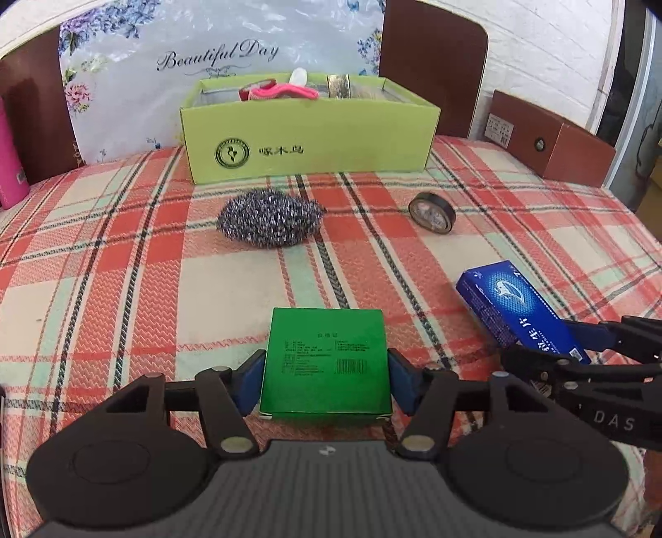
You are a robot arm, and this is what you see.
**Question:** How far from the spot at (97, 238) is the spot at (287, 274) (cm)? Tell me briefly.
**Answer:** 19.6 centimeters or so.

**Question:** How far from the spot at (183, 335) is the spot at (525, 304) (cm)? Tell me briefly.
**Answer:** 23.4 centimeters or so.

**Question:** How far from the spot at (151, 222) is the spot at (133, 110) (cm)? Tell me briefly.
**Answer:** 24.3 centimeters or so.

**Question:** Depth to the spot at (183, 335), please. I need it in cm. Tell me briefly.
**Answer:** 18.1 centimeters, roughly.

**Question:** which of the spot at (133, 110) and the spot at (287, 274) does the camera see from farther away
Answer in a sentence.
**Answer:** The spot at (133, 110) is further away.

**Question:** In this picture, how far from the camera is the spot at (151, 222) (cm)? Answer in a sentence.
**Answer:** It's 25.4 centimeters away.

**Question:** camera to the spot at (525, 304) distance pls
I need it in cm. Tell me briefly.
**Answer:** Looks like 18.6 centimeters.

